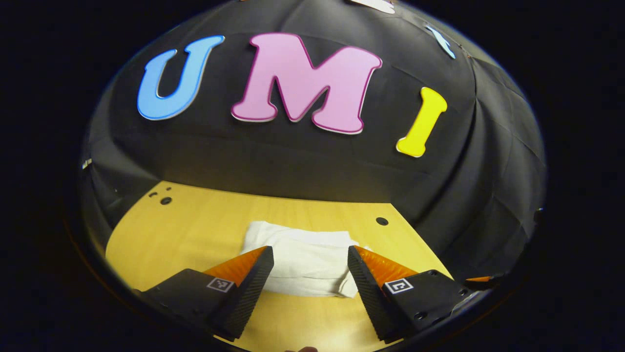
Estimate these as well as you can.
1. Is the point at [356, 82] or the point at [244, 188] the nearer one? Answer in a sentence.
Of the point at [356, 82] and the point at [244, 188], the camera is closer to the point at [356, 82].
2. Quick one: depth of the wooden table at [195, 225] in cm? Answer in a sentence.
From the viewpoint of this photo, the wooden table at [195, 225] is 34.6 cm away.
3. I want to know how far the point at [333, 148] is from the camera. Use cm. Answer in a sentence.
The distance from the camera to the point at [333, 148] is 43.5 cm.
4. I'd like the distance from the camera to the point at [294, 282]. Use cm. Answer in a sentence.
Relative to the camera, the point at [294, 282] sits at a depth of 26.1 cm.
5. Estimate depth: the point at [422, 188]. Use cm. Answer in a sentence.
Looking through the camera, the point at [422, 188] is about 58.6 cm away.
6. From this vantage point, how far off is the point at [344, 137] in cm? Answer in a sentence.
The point at [344, 137] appears at a camera distance of 41.4 cm.
